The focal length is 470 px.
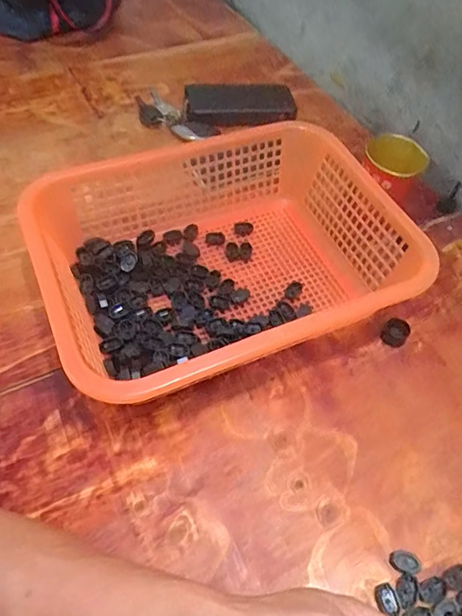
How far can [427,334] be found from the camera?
0.485m

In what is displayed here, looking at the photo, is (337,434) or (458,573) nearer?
(458,573)

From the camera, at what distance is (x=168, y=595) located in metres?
0.290

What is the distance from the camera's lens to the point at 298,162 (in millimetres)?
536

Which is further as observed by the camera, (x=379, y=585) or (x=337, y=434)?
(x=337, y=434)

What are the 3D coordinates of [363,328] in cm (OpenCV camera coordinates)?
(13.5, 2.1, 47.8)

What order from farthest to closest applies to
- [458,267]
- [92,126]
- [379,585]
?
[92,126] > [458,267] > [379,585]

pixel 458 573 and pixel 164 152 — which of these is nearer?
pixel 458 573

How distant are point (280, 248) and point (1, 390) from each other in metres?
0.319

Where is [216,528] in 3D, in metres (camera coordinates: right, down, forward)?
(-0.011, 0.172, 0.365)

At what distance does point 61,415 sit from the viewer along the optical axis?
0.409m

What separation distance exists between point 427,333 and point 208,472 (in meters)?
0.266

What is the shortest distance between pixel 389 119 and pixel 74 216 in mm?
447

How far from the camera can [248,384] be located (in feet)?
1.446

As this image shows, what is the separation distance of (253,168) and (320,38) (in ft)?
1.102

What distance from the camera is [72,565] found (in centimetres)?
29.7

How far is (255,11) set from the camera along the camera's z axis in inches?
32.31

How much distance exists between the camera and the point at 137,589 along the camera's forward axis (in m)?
0.291

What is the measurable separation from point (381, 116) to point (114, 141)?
37.0 centimetres

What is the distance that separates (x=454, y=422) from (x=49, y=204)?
0.432 metres

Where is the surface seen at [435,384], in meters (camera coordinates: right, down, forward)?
(0.198, 0.074, 0.454)

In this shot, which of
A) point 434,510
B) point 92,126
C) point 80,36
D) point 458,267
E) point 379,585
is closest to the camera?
point 379,585

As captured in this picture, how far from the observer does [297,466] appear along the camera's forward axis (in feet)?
1.296
